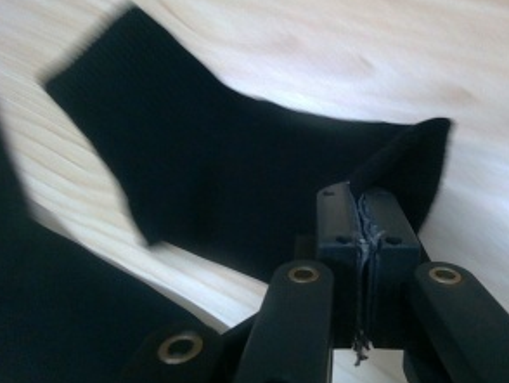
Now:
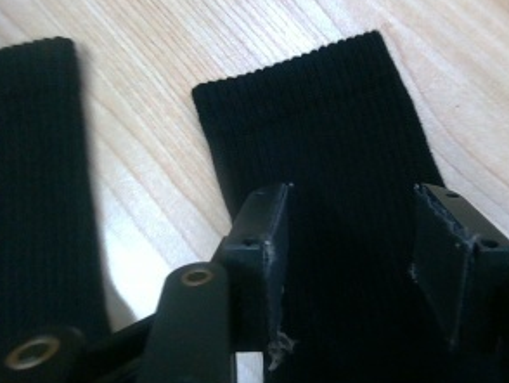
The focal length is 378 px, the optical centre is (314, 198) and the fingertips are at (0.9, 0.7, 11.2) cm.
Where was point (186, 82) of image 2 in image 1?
[28, 69]
